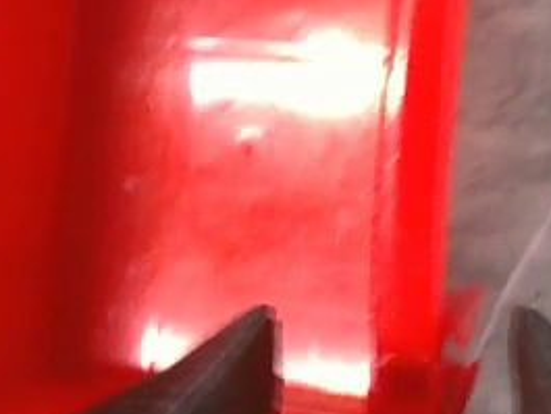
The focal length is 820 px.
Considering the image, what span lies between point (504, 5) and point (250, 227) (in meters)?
0.080

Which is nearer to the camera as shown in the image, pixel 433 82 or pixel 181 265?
pixel 433 82

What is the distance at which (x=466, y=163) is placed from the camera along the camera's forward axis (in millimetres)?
187

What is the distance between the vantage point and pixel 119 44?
21.5 centimetres

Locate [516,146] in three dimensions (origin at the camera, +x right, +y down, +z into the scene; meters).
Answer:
(0.055, -0.014, 0.183)

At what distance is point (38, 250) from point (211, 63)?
62mm

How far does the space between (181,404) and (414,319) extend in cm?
3.5

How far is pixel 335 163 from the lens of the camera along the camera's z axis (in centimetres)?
19.6

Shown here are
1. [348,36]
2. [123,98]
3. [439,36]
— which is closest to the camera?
[439,36]

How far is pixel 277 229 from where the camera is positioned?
20.1 centimetres

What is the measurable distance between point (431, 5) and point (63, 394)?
0.461 ft

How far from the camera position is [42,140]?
212 millimetres

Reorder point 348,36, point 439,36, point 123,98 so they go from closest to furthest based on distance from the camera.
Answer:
1. point 439,36
2. point 348,36
3. point 123,98

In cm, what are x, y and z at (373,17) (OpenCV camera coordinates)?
(2.3, -4.4, 19.2)

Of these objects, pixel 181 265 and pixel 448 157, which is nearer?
pixel 448 157

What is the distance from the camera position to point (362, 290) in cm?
19.4

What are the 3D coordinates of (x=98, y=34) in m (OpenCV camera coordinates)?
(-0.043, -0.043, 0.217)

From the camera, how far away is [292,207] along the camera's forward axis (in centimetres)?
20.0

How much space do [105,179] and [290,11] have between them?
63 mm

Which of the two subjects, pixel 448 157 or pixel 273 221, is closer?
pixel 448 157

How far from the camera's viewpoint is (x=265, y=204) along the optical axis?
202 mm

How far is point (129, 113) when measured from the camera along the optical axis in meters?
0.214

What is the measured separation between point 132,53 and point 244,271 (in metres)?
0.061
